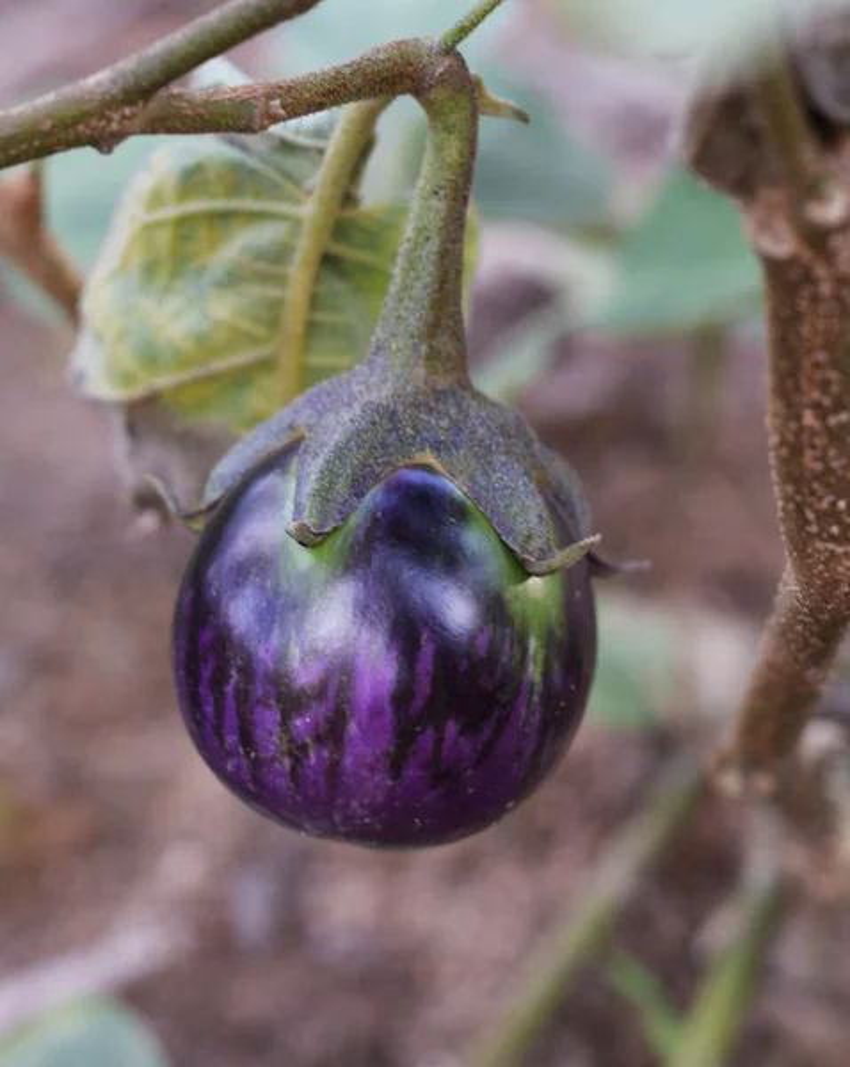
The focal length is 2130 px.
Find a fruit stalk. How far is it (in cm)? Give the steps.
Pixel: (434, 239)
Opposite edges: (416, 377), (456, 54)
Span in pixels = sqrt((456 - 416)^2 + (377 - 54)^2) = 325 px
Physical span: about 4.4 cm
Distance = focal length * physical span / span in pixels = 2130 * 4.4 / 325 = 28.8 cm
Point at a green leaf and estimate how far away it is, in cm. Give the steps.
Pixel: (224, 280)
Opposite edges: (75, 379), (406, 205)
Span in pixels = sqrt((406 - 75)^2 + (379 - 205)^2) = 374 px
Physical span: about 6.3 cm
Distance = focal length * physical span / span in pixels = 2130 * 6.3 / 374 = 35.9 cm
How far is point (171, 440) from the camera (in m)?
0.38
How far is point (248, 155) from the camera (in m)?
0.35
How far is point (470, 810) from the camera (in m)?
0.29
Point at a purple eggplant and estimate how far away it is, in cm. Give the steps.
Pixel: (379, 658)
Opposite edges: (176, 612), (582, 705)
Span in pixels = sqrt((582 - 176)^2 + (705 - 612)^2) = 417 px
Physical span: about 5.5 cm
Distance = focal length * physical span / span in pixels = 2130 * 5.5 / 417 = 28.1 cm
